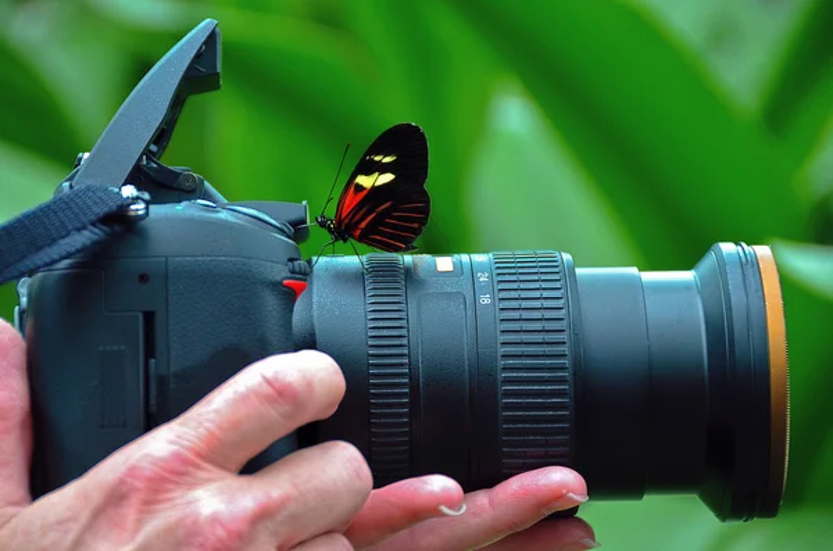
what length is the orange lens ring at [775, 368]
0.076 m
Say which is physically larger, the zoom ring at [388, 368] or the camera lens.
the camera lens
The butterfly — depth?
0.503 m
